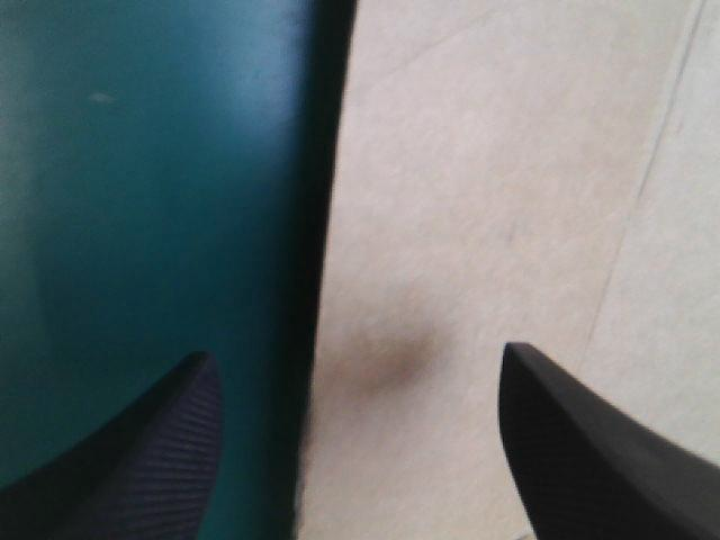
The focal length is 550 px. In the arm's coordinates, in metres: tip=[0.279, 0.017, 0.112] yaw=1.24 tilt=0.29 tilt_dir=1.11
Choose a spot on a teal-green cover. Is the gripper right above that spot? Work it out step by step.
Teal-green cover: at (169, 126)
Going straight down, the gripper lands at: (334, 331)
Offset right in the image ~ -0.033 m
Offset up in the image ~ 0.052 m
Image right, in the arm's axes = (cos(yaw), sin(yaw)) = (cos(1.24), sin(1.24)) = (0.325, 0.946)
Image up, in the arm's axes = (-sin(yaw), cos(yaw)) = (-0.946, 0.325)
Move = offset right * image right + offset up * image up = -0.033 * (0.325, 0.946) + 0.052 * (-0.946, 0.325) = (-0.060, -0.014) m
New position = tip + move = (0.279, 0.017) + (-0.060, -0.014) = (0.219, 0.003) m
Distance to move = sqrt((-0.060)**2 + (-0.014)**2) = 0.062 m
Lined up (within 0.02 m)? 0.062 >= 0.02, so no
